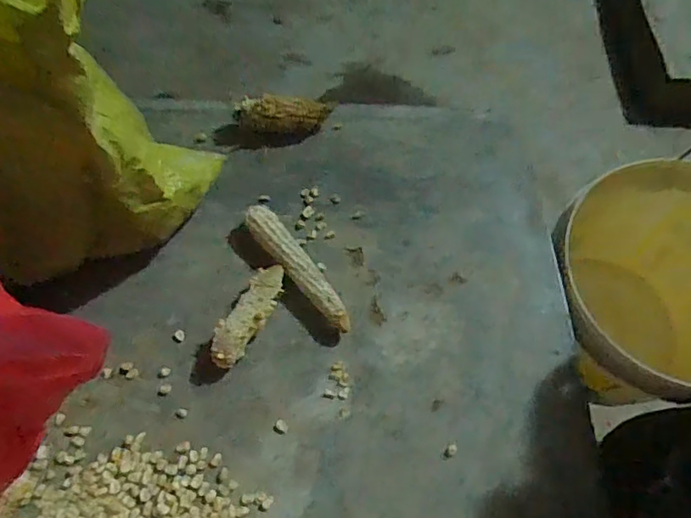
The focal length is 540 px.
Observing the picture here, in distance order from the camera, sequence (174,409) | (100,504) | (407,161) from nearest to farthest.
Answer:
(100,504), (174,409), (407,161)

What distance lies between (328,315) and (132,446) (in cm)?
21.2

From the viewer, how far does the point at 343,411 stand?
1.620ft

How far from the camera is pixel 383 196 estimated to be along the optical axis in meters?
0.636

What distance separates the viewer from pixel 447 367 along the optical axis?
51.7 centimetres

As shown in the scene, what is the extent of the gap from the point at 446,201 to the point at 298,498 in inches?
14.04

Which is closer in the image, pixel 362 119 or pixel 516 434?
pixel 516 434

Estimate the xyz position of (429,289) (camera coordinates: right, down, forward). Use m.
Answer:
(0.088, 0.032, 0.567)

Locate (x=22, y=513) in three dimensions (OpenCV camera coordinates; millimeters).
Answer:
(-270, 213, 452)

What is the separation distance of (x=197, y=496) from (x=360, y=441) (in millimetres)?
146

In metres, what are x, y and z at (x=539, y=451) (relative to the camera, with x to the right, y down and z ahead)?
(0.169, 0.168, 0.472)

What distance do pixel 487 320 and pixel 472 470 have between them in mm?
150

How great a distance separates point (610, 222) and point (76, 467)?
690 millimetres

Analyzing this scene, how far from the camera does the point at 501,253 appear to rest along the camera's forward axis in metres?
0.598

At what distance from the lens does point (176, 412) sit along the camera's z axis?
19.47 inches

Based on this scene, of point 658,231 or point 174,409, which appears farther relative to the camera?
point 658,231

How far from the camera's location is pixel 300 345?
1.734ft

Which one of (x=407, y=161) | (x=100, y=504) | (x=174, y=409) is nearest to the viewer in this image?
(x=100, y=504)

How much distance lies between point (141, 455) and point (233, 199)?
29.2 centimetres

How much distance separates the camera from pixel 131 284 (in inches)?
22.33

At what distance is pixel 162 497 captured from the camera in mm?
454

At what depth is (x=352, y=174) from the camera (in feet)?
2.110

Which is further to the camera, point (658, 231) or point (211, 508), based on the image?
point (658, 231)
